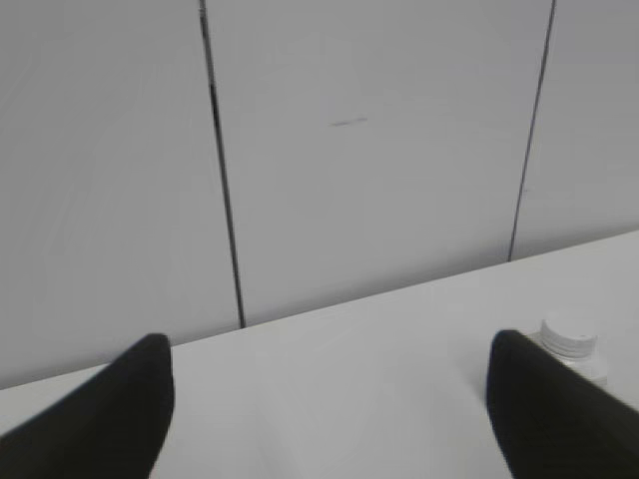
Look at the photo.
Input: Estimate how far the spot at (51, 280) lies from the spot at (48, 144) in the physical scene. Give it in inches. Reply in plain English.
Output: approx 5.6 inches
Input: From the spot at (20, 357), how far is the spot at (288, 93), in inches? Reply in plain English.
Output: Around 15.8 inches, point to point.
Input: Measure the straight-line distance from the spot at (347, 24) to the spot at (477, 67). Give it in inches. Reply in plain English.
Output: Estimated: 6.9 inches.
